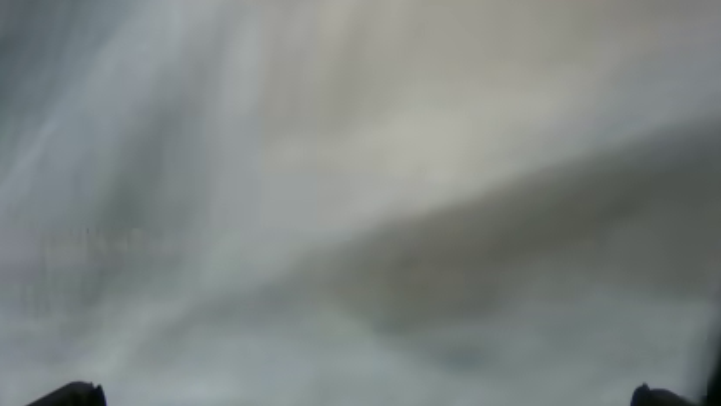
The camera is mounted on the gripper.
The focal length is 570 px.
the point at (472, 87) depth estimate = 6.5in
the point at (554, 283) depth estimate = 6.7in
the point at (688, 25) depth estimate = 6.1in
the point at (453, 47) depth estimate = 6.5in
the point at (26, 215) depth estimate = 7.6in
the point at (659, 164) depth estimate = 6.3in
